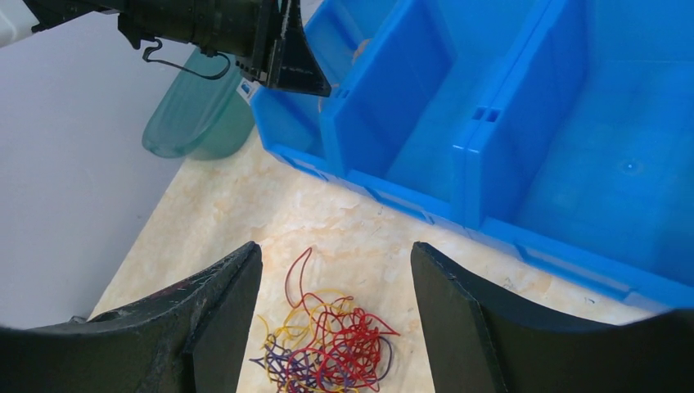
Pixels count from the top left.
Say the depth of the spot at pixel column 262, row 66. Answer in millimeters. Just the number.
346
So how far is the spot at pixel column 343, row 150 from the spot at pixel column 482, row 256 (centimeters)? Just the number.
16.9
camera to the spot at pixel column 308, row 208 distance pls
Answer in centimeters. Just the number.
46.4
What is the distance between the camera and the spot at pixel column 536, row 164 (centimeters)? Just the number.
31.5
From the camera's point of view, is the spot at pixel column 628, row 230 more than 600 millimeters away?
no
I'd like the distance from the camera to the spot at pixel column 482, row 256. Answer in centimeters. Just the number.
31.6
